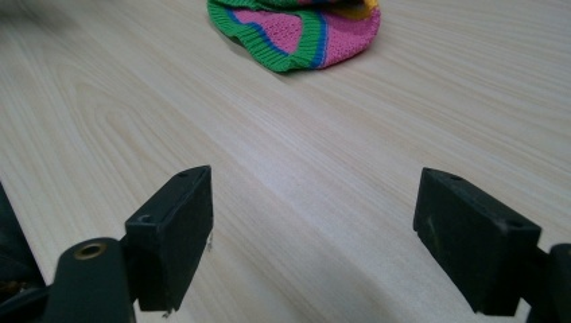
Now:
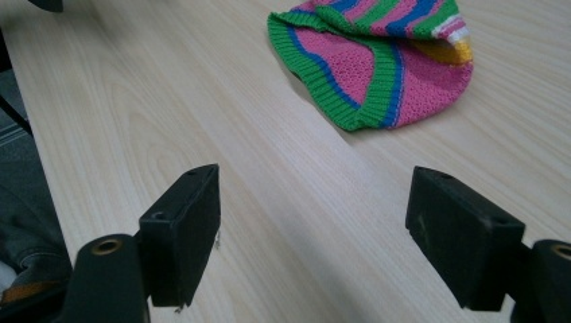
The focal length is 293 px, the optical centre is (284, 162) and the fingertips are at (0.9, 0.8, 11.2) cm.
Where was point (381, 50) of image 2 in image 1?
[308, 15]
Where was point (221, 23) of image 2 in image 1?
[165, 13]
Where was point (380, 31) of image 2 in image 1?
[306, 1]
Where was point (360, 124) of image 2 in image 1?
[293, 64]
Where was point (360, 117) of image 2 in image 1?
[292, 58]
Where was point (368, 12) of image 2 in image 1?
out of view
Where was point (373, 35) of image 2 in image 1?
[300, 5]
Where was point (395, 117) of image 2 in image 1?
[322, 57]
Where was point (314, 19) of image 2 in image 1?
[249, 0]
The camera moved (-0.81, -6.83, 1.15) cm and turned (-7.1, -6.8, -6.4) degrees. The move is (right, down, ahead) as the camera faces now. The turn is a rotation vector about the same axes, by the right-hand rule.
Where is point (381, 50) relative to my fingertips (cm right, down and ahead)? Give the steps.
Same point in image 1: (308, 15)
Lens distortion: small
Corrected for the turn = (308, 15) rotated by (7.1, 6.8, 6.4) degrees = (367, -31)
Shift in y = -31 - 50 = -81 px
Pixels from centre = -31 - 162 = -193 px
Depth = (focal length * move down - pixels from centre * move ahead) / shift = (293 * (-6.83) - (-193) * 1.15) / (-81) = (-2001.19 - (-221.95)) / (-81) = -1779.24 / (-81) = 22.0 cm
Right of the camera = (x - centre x) * depth / focal length = (381 - 284) * 22.0 / 293 = 7.3 cm
Down from the camera = (y - centre y) * depth / focal length = (50 - 162) * 22.0 / 293 = -8.4 cm
Offset = (right, down, depth) - fingertips = (7.3, -8.4, 22.0) - (0.9, 0.8, 11.2) = (6.4, -9.2, 10.8) cm
Would the fingertips close on that exact spot? no
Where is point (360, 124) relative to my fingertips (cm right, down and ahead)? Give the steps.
Same point in image 1: (293, 64)
Lens distortion: small
Corrected for the turn = (293, 64) rotated by (7.1, 6.8, 6.4) degrees = (343, 24)
Shift in y = 24 - 124 = -100 px
Pixels from centre = 24 - 162 = -138 px
Depth = (focal length * move down - pixels from centre * move ahead) / shift = (293 * (-6.83) - (-138) * 1.15) / (-100) = (-2001.19 - (-158.7)) / (-100) = -1842.49 / (-100) = 18.4 cm
Right of the camera = (x - centre x) * depth / focal length = (360 - 284) * 18.4 / 293 = 4.8 cm
Down from the camera = (y - centre y) * depth / focal length = (124 - 162) * 18.4 / 293 = -2.4 cm
Offset = (right, down, depth) - fingertips = (4.8, -2.4, 18.4) - (0.9, 0.8, 11.2) = (3.9, -3.2, 7.2) cm
Would the fingertips close on that exact spot? no
